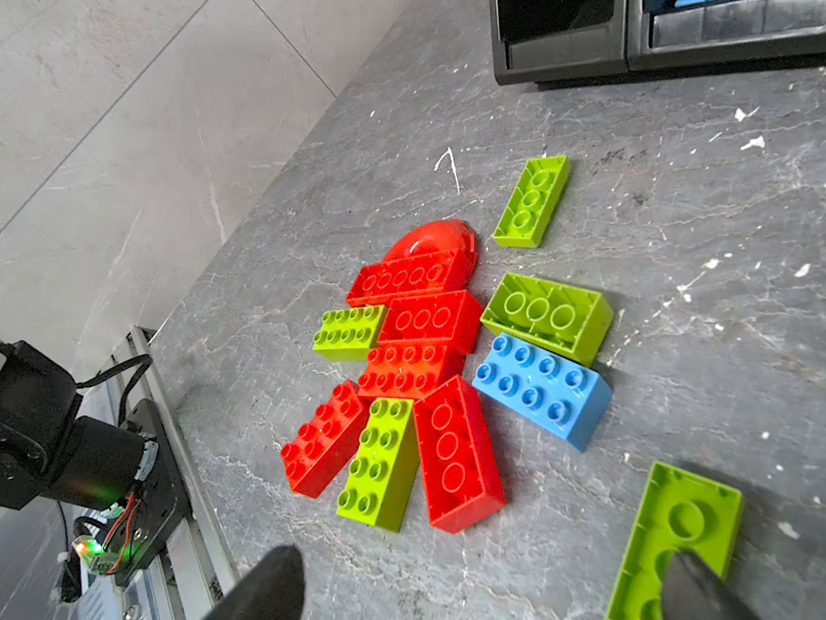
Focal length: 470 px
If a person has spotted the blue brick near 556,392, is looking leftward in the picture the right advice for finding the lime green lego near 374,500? yes
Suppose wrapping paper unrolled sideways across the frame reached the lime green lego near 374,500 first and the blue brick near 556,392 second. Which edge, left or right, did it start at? left
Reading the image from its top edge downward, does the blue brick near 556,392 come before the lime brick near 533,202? no
